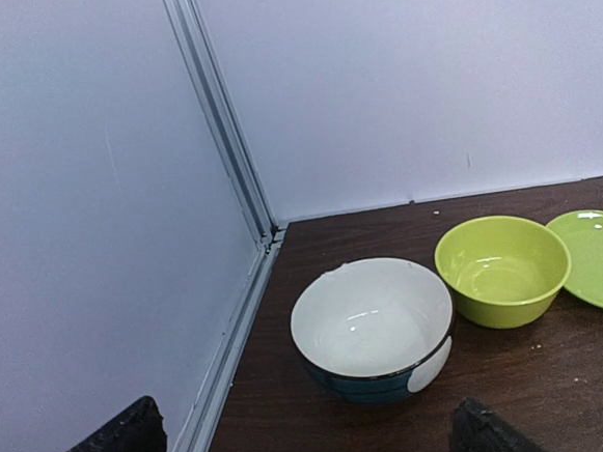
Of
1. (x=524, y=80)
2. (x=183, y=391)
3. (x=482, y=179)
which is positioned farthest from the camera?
(x=482, y=179)

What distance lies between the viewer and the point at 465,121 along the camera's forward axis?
41.5 cm

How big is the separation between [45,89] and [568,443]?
43.8 centimetres

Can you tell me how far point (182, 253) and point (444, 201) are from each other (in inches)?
12.97

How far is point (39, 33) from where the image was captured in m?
0.192

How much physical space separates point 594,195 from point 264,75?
1.526ft

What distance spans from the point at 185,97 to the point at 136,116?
4.11 inches

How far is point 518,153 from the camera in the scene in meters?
0.418

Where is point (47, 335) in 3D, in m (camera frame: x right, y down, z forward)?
(-0.169, 0.070, 0.181)

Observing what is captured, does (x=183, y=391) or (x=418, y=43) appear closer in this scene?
(x=183, y=391)

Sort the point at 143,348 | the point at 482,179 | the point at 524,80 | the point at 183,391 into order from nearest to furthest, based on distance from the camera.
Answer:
1. the point at 143,348
2. the point at 183,391
3. the point at 524,80
4. the point at 482,179

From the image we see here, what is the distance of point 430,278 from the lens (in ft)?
0.773

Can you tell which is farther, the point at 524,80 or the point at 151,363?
the point at 524,80

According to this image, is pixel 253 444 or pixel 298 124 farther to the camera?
pixel 298 124

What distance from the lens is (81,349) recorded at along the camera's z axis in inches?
8.11

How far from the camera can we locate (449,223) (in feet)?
1.281

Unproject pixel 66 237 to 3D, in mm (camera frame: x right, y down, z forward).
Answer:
(-169, 7, 214)

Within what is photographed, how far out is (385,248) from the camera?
385 mm

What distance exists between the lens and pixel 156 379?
0.271 meters

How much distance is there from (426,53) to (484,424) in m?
0.424

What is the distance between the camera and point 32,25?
18.4 cm

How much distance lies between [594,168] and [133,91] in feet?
2.014

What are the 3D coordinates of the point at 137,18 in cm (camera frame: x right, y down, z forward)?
(-18.0, -23.1, 31.1)
